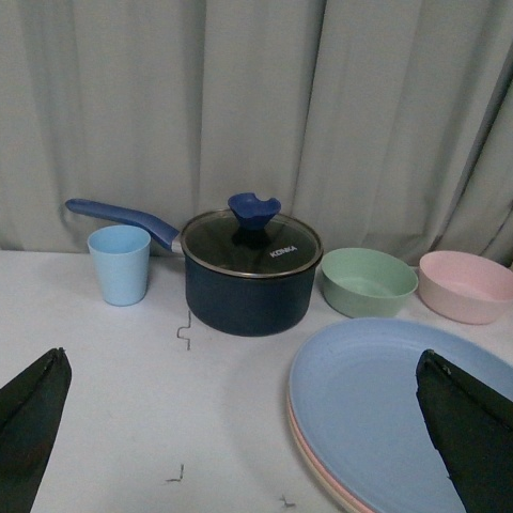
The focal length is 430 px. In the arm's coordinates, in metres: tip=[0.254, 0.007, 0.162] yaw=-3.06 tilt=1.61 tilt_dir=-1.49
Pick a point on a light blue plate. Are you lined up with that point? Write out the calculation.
Light blue plate: at (353, 373)
Where the gripper would land if lowered straight down: below the picture
Offset right in the picture ≈ 0.164 m
Offset up in the picture ≈ 0.253 m
Picture right, in the arm's axes = (cos(yaw), sin(yaw)) = (cos(-3.06), sin(-3.06)) = (-0.997, -0.082)
Picture up, in the arm's axes = (-sin(yaw), cos(yaw)) = (0.082, -0.997)
Move = offset right × picture right + offset up × picture up = 0.164 × (-0.997, -0.082) + 0.253 × (0.082, -0.997) = (-0.143, -0.266) m
New position = tip + move = (0.254, 0.007) + (-0.143, -0.266) = (0.111, -0.259) m
Length of the move = √((-0.143)² + (-0.266)²) = 0.302 m
Lined up (within 0.02 m)? 0.302 ≥ 0.02, so no
